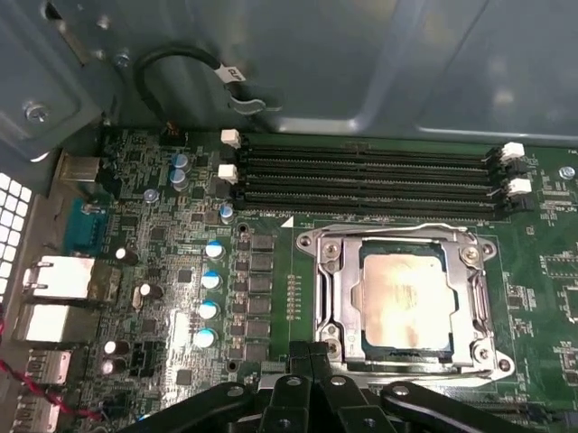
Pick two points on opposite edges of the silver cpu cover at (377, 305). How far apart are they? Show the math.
Physical size ≈ 8.2 cm
Opposite edges: (315, 306), (487, 304)
Size in pixels = √((487 − 315)² + (306 − 304)²) = 172 px
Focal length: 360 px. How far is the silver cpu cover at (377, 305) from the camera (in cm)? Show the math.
Depth = focal length × physical size / size in pixels = 360 × 8.2 / 172 = 17.2 cm
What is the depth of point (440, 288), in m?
0.17
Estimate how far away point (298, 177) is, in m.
0.19
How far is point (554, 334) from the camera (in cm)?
17.2
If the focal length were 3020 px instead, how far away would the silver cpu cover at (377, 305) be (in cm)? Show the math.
Depth = focal length × physical size / size in pixels = 3020 × 8.2 / 172 = 144.0 cm
